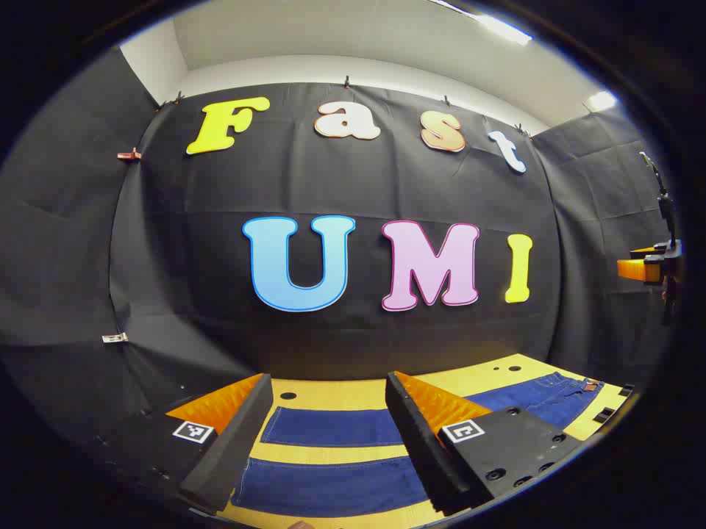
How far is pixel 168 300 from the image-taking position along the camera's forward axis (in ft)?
1.970

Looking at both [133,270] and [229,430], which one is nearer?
[229,430]

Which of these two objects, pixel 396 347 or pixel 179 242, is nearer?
pixel 179 242

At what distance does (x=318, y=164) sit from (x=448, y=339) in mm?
819

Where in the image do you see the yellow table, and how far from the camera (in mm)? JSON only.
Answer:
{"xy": [335, 393], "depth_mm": 667}

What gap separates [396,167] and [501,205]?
0.463 metres

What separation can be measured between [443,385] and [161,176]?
4.410ft

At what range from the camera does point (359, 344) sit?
29.02 inches

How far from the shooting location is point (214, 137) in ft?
2.053

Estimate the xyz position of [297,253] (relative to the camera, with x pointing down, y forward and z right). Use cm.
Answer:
(-3.6, 66.6, -16.0)

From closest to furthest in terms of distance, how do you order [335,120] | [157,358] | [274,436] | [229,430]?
1. [229,430]
2. [274,436]
3. [157,358]
4. [335,120]

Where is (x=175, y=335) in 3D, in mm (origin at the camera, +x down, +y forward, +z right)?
(277, 600, -600)

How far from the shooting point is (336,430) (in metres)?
0.452

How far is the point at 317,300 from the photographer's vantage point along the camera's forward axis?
0.681 metres

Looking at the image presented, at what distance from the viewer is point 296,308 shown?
672 millimetres

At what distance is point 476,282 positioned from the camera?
75.8 cm

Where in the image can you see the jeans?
(331,486)

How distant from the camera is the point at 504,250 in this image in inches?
30.48

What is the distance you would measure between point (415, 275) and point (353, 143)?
53.9 centimetres
